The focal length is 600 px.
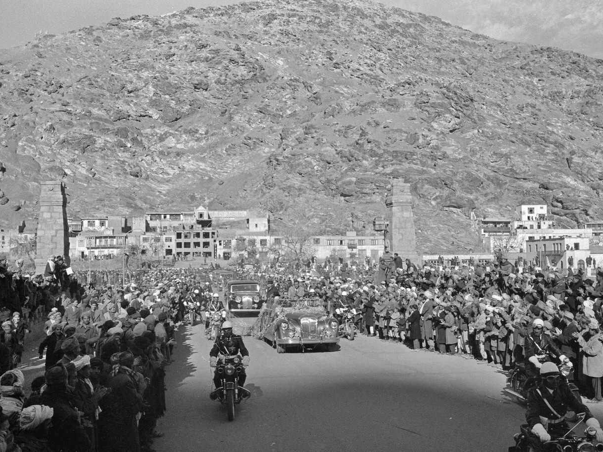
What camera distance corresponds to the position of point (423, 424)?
816 centimetres

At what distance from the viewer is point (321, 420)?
8.46m

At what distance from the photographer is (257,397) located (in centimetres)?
1016

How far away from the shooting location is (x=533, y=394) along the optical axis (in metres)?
5.57

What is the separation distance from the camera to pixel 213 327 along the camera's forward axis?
1752 cm

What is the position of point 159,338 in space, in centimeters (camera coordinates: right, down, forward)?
(-272, 216, 1139)

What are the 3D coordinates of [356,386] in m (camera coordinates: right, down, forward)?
(1.01, 2.94, 10.89)

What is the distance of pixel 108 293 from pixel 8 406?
60.7ft

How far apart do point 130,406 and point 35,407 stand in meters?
1.49

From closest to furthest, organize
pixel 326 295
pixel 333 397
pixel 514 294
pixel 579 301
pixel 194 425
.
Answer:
pixel 194 425 → pixel 333 397 → pixel 579 301 → pixel 514 294 → pixel 326 295

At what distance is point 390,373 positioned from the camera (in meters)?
12.3

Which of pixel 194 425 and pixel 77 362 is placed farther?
pixel 194 425

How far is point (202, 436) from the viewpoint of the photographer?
7892 mm

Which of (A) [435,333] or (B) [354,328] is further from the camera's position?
(B) [354,328]

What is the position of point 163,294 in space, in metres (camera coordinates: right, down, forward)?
(-5.72, 2.84, 24.68)

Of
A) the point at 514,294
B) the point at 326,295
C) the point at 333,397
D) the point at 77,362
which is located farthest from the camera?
the point at 326,295

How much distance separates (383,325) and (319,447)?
1203 centimetres

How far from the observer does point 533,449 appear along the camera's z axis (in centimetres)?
528

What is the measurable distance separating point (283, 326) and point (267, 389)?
494 cm

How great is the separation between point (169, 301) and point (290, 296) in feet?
16.5

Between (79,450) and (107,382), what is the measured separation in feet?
3.48

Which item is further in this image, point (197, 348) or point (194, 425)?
point (197, 348)

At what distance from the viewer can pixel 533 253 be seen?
238 feet
